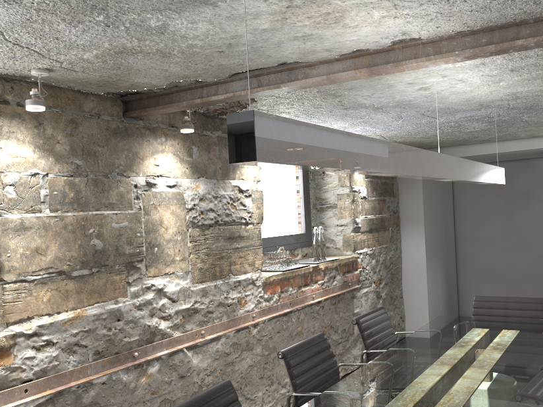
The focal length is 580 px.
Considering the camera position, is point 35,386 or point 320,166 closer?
point 320,166

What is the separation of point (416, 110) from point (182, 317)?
2031 millimetres

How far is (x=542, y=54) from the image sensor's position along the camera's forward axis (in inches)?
102

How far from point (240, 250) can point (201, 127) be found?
33.9 inches

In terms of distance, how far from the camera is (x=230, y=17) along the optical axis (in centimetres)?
190

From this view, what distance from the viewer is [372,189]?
6.03m

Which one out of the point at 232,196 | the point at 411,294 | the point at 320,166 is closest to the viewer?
the point at 320,166

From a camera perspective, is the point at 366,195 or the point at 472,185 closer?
the point at 366,195

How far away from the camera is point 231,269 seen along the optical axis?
3.81m

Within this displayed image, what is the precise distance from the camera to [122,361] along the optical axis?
2903mm

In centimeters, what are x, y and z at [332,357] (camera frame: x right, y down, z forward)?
(34, 85, 318)

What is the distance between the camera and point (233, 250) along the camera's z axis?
3.84 m

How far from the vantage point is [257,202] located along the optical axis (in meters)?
4.09

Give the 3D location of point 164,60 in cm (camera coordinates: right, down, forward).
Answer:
(-43, -58, 236)

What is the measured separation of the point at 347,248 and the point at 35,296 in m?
3.51

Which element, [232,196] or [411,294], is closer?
[232,196]

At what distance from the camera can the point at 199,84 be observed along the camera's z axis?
9.29 ft

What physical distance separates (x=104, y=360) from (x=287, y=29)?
1.79 metres

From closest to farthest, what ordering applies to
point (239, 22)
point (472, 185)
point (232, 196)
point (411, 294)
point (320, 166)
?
point (320, 166), point (239, 22), point (232, 196), point (411, 294), point (472, 185)

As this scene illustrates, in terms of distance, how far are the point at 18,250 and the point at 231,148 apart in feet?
5.11

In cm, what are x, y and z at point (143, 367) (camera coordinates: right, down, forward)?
(-68, 87, 308)

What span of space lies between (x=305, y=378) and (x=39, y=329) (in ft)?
4.15

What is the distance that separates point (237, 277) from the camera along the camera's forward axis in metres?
3.86
